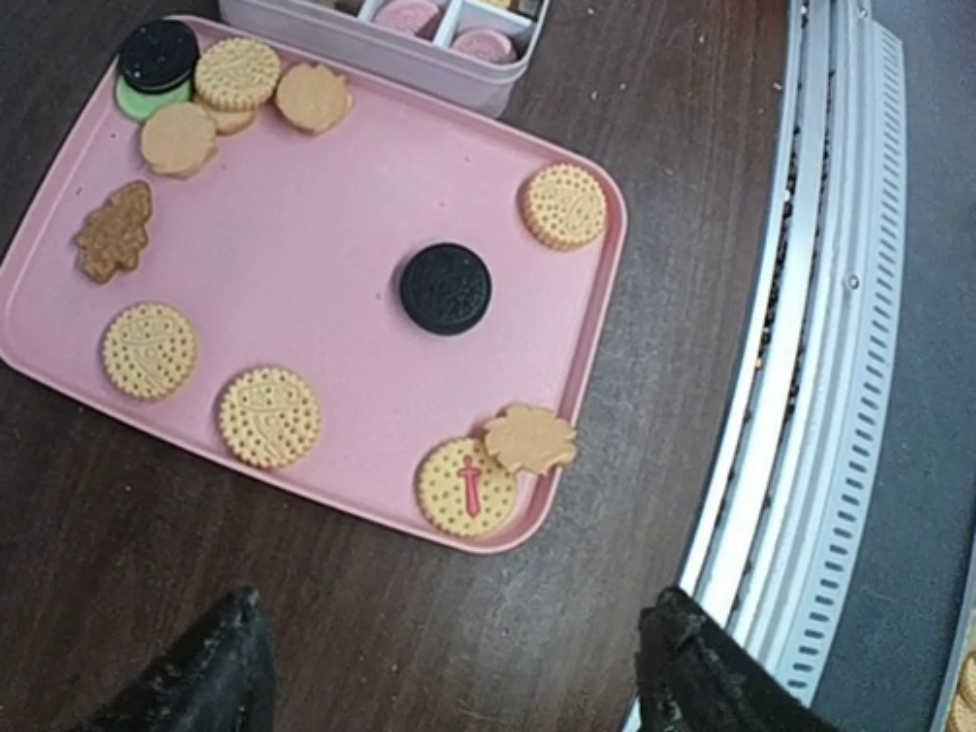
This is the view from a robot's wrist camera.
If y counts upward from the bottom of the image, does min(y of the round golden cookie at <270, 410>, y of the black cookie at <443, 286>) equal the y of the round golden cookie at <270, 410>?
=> yes
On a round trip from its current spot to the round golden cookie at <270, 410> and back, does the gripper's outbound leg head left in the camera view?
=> yes
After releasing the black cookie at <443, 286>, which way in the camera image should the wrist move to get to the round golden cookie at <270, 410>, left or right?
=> left
